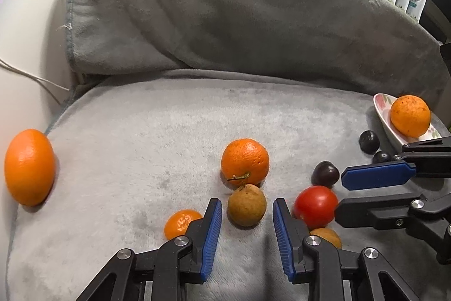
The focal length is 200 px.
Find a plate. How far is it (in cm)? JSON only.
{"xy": [382, 100], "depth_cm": 25.3}
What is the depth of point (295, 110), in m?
0.23
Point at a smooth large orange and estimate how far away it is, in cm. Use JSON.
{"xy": [245, 159], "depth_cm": 13.5}
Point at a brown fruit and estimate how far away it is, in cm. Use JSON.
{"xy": [247, 205], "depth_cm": 12.2}
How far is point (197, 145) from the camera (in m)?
0.17
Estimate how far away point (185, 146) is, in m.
0.17
